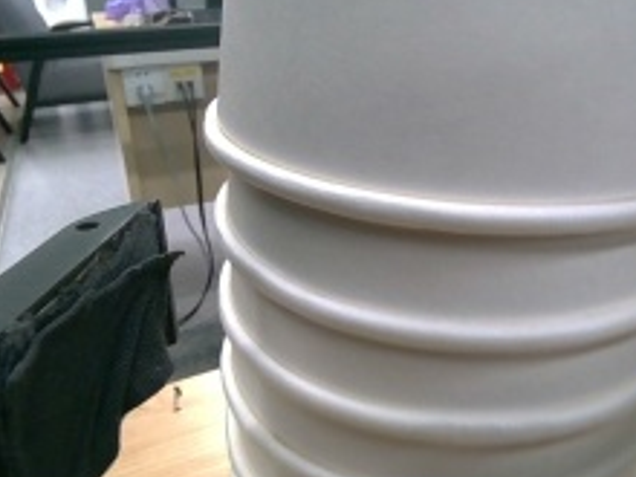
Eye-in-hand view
So how far away from us is the point at 542,195 in this picture? Answer in centimetres. Return JSON.

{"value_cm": 6.8}

How far away does the point at 278,70 sit from the point where this was shot? Answer in centimetres. Return JSON.

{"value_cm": 6.7}

Is the point at 463,221 less than 7.5 centimetres away from where the picture was taken? Return JSON.

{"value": true}

Out of the point at 145,85 and the point at 602,93, which is closer in? Return JSON.

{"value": "point at 602,93"}

